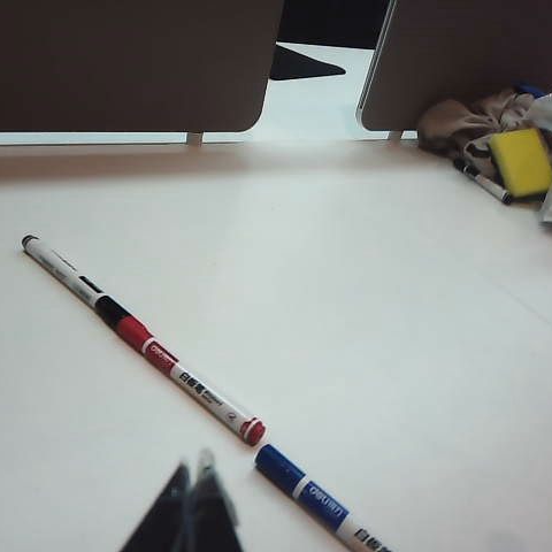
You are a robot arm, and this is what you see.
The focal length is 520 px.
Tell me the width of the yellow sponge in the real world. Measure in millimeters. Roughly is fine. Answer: 73 mm
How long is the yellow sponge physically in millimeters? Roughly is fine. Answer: 104 mm
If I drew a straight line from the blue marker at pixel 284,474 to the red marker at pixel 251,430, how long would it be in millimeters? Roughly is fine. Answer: 38 mm
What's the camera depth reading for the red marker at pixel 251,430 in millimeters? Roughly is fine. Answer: 348 mm
